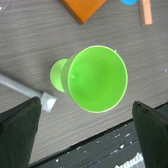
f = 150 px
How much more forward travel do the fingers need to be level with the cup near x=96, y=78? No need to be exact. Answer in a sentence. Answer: It's 9 cm.
